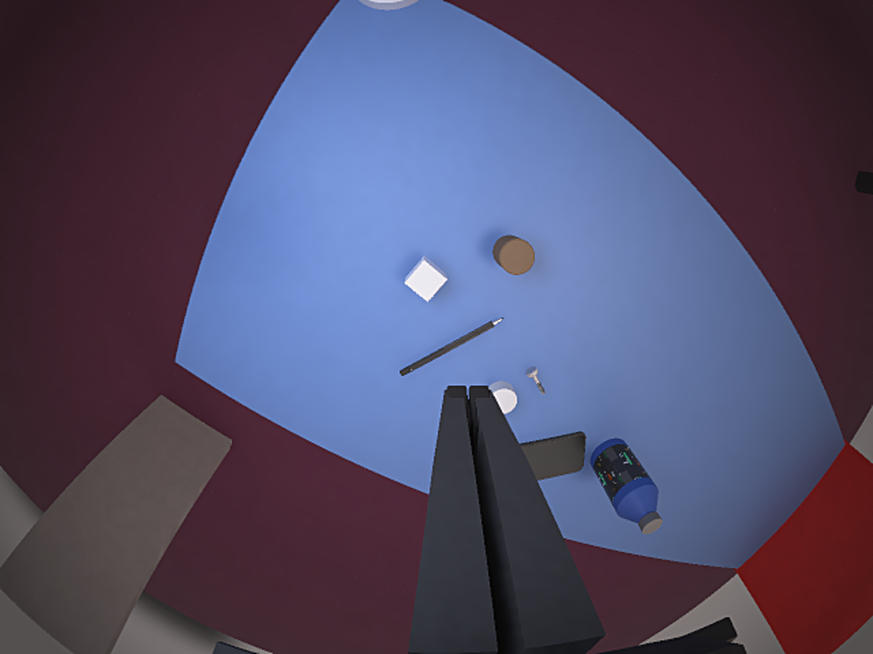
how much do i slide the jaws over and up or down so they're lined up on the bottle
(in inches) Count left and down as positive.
(-9.3, 10.4)
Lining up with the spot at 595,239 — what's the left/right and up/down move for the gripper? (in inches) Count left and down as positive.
(-6.7, -1.0)
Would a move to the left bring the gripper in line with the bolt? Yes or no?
no
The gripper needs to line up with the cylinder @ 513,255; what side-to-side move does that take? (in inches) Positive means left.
-2.5
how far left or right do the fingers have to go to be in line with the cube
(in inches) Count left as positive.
0.9
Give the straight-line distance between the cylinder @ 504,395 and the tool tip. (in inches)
12.2
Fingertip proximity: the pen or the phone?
pen
